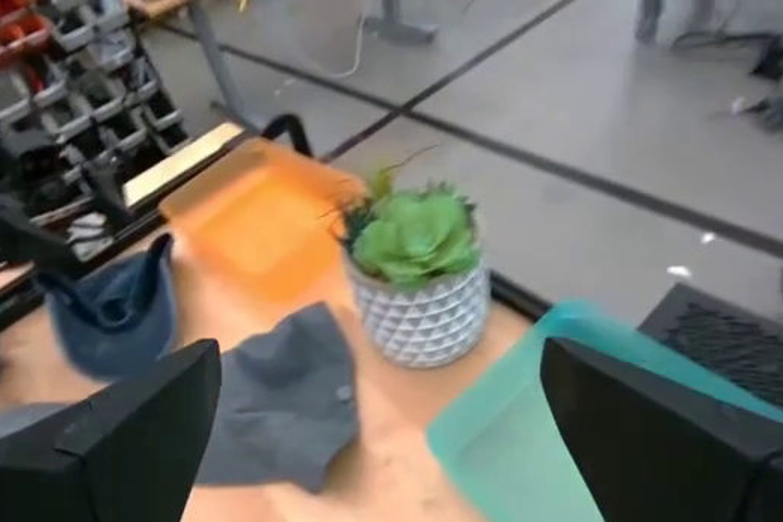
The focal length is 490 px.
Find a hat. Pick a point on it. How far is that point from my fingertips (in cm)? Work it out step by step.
Where the fingertips would meet: at (378, 358), depth ≈ 10.9 cm
Hat: at (112, 308), depth ≈ 63.2 cm
Ahead = object depth - fingertip depth = 63.2 - 10.9 = 52.3 cm
Right of the fingertips ≈ -29.6 cm
Down from the fingertips ≈ 2.5 cm
Total distance = √(ahead² + right² + down²) = √(52.3² + (-29.6)² + 2.5²) = 60.1 cm
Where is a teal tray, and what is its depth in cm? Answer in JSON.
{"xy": [495, 439], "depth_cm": 41.7}
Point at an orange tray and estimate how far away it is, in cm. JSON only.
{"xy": [254, 213], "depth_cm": 72.5}
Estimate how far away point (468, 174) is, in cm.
203.2
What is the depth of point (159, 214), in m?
0.77
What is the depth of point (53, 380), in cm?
60.5
